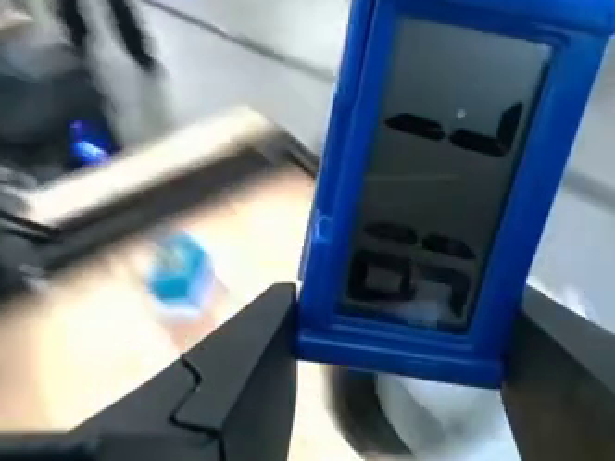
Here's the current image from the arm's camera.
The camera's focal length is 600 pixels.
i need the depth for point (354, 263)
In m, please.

roughly 0.10 m

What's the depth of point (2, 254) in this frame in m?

roughly 0.63 m

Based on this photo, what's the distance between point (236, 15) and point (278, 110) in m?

roughly 1.50 m

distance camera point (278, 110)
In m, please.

roughly 2.86 m

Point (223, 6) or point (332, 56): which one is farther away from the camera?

point (223, 6)

